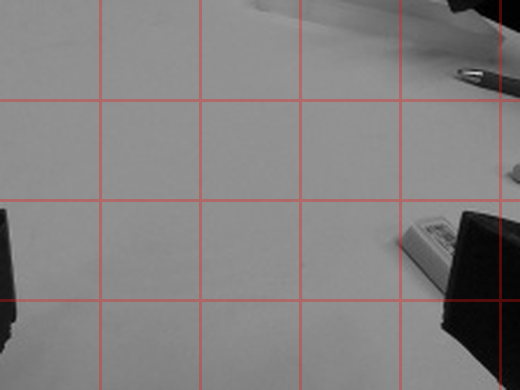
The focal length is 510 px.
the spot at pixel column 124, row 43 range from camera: 315 millimeters
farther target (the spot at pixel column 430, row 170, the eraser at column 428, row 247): the spot at pixel column 430, row 170
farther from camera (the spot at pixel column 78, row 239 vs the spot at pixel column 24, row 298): the spot at pixel column 78, row 239
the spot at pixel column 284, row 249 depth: 212 millimeters
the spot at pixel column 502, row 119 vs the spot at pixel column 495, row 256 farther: the spot at pixel column 502, row 119
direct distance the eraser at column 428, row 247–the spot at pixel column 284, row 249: 60 millimeters
